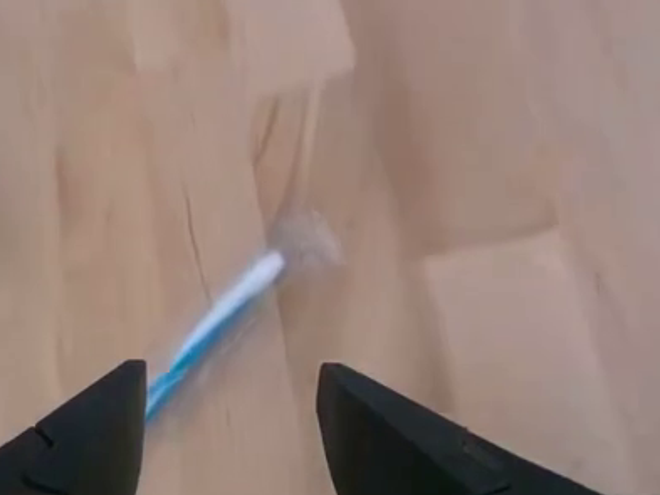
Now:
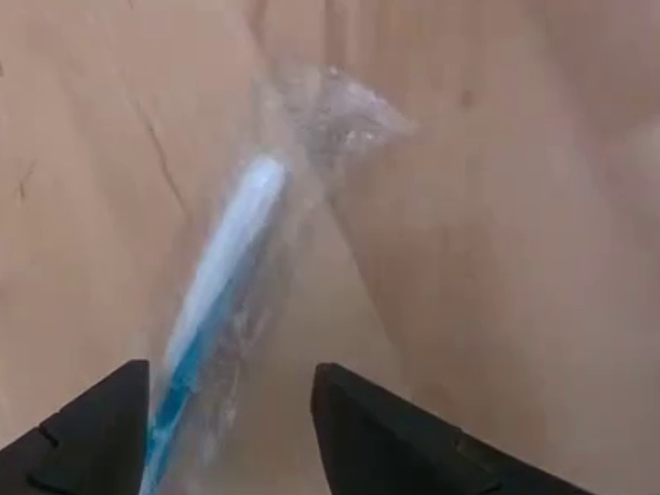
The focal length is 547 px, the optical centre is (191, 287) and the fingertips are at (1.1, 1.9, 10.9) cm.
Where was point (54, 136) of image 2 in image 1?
[133, 191]
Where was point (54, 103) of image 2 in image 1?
[138, 173]
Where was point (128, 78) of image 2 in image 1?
[183, 174]
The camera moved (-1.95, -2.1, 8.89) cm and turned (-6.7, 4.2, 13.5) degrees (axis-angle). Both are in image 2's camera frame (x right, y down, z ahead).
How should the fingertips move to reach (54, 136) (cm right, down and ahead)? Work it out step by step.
In image 1: (133, 191)
Lens distortion: small
With the camera's turn undone = (133, 191) rotated by (6.7, -4.2, -13.5) degrees = (61, 144)
Shift in y = 144 − 136 = 8 px, too small to triangulate
Estimated depth ≈ 13.4 cm
Right of the camera = (x − centre x) × depth ÷ focal length = (54 − 191) × 13.4 ÷ 547 = -3.4 cm
Down from the camera = (y − centre y) × depth ÷ focal length = (136 − 287) × 13.4 ÷ 547 = -3.7 cm
From the fingertips = (right, down, depth) − fingertips = (-3.4, -3.7, 13.4) − (1.1, 1.9, 10.9) = (-4.5, -5.6, 2.5) cm
Between the fingers? no
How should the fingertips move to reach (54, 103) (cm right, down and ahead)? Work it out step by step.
In image 1: (138, 173)
Lens distortion: small
With the camera's turn undone = (138, 173) rotated by (6.7, -4.2, -13.5) degrees = (61, 124)
Shift in y = 124 − 103 = 21 px
Pixels from centre = 124 − 287 = -163 px
Depth = (focal length × move down − pixels from centre × move ahead) ÷ shift = (547 × (-2.1) − (-163) × 8.89) ÷ 21 = (-1148.7 − (-1449.07)) ÷ 21 = 300.37 ÷ 21 = 14.3 cm
Right of the camera = (x − centre x) × depth ÷ focal length = (54 − 191) × 14.3 ÷ 547 = -3.6 cm
Down from the camera = (y − centre y) × depth ÷ focal length = (103 − 287) × 14.3 ÷ 547 = -4.8 cm
From the fingertips = (right, down, depth) − fingertips = (-3.6, -4.8, 14.3) − (1.1, 1.9, 10.9) = (-4.7, -6.7, 3.4) cm
Between the fingers? no
